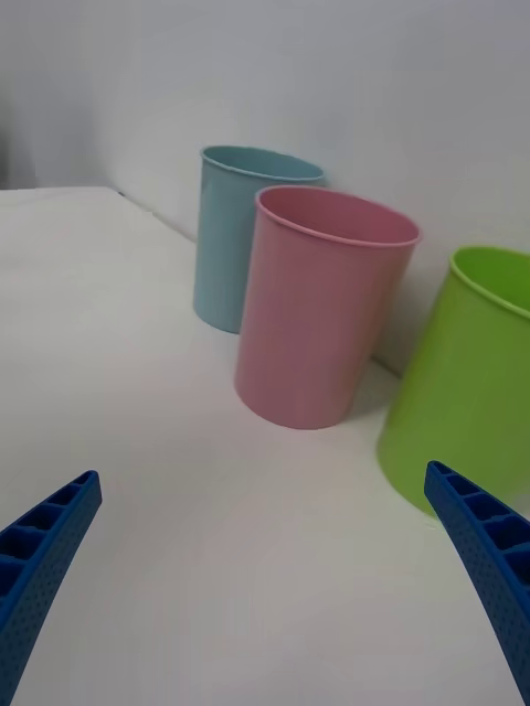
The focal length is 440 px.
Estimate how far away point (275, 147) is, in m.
0.649
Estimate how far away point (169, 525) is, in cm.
36.3
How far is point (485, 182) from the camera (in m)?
0.454
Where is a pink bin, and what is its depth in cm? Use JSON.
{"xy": [319, 288], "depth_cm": 38.5}
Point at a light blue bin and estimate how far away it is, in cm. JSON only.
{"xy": [229, 184], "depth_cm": 50.8}
